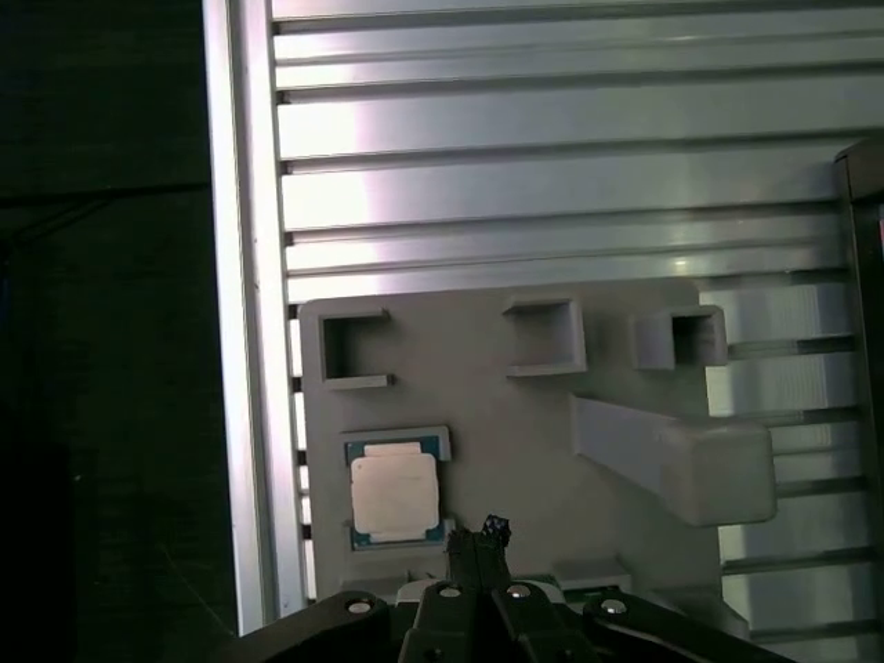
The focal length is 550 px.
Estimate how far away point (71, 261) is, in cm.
112.7
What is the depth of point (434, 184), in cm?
30.4
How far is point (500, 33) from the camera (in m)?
0.308
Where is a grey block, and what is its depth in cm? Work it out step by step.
Position in the image: (707, 468)
Edges: (665, 506), (678, 418)
Apparent size = √((678 − 665)² + (506 − 418)²) = 89 px
True size ≈ 2.7 cm
Depth = focal length × true size / apparent size = 550 × 2.7 / 89 = 16.7 cm
